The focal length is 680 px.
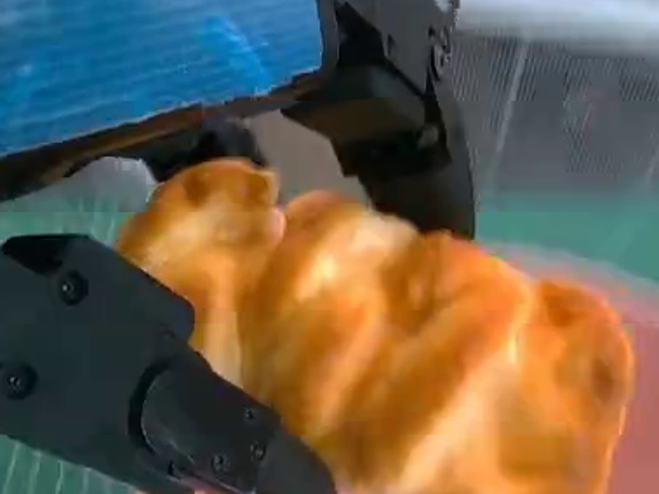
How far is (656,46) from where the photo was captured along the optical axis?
0.888 meters

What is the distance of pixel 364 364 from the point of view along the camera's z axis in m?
0.110

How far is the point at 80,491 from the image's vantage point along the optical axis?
256mm

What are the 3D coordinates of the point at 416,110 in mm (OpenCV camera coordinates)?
(17, -27, 136)

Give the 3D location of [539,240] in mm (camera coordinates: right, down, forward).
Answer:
(127, -3, 410)

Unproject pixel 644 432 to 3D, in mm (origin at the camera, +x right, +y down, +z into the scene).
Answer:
(109, 64, 232)

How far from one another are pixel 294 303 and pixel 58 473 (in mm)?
191

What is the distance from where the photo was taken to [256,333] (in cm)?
11.8

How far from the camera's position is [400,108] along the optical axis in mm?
132

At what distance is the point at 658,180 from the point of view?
1.201 meters

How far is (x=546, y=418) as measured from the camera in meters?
0.111

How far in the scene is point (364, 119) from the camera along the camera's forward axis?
0.136m

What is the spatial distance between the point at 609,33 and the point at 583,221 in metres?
0.557

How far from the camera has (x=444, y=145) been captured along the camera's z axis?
143mm
